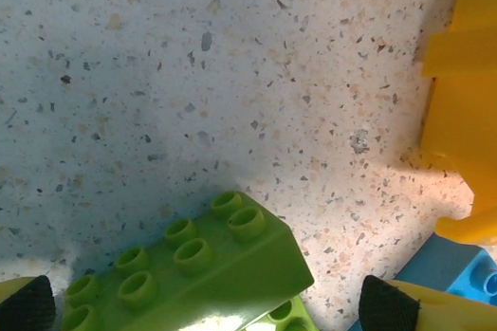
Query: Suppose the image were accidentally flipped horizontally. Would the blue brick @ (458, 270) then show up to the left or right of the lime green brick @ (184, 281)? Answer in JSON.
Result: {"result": "left"}
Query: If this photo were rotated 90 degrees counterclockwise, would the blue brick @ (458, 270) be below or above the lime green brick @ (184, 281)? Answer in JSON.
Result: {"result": "above"}
